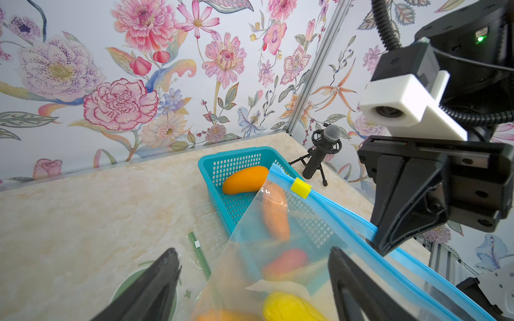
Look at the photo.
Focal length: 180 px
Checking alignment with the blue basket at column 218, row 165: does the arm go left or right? left
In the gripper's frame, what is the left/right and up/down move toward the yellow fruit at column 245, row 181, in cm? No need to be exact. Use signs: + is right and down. [-2, 19]
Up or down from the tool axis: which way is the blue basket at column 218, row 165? down
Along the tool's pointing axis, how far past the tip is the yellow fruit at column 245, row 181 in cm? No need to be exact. 35
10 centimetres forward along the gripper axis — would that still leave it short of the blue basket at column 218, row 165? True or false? True
